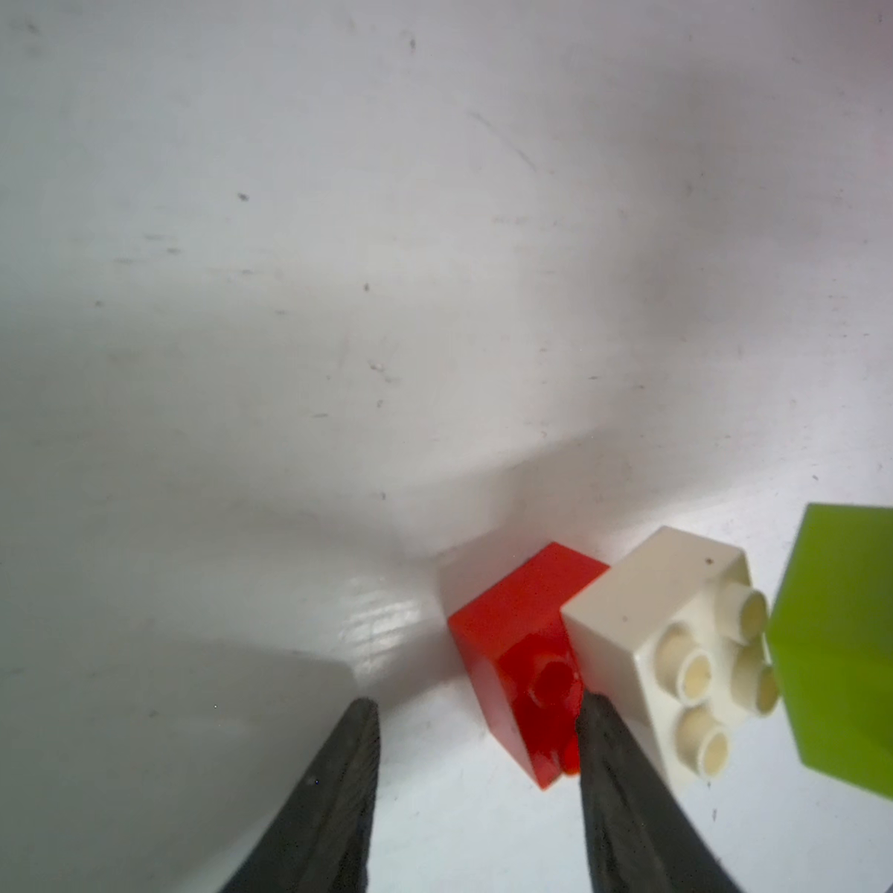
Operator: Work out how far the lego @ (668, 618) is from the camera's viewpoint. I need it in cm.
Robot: I'd estimate 8.0 cm.
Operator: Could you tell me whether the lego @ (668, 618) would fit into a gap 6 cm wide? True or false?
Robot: True.
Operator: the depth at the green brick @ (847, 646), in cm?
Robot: About 7.6 cm from the camera.
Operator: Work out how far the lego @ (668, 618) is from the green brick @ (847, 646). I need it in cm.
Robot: Roughly 2.7 cm in a straight line.
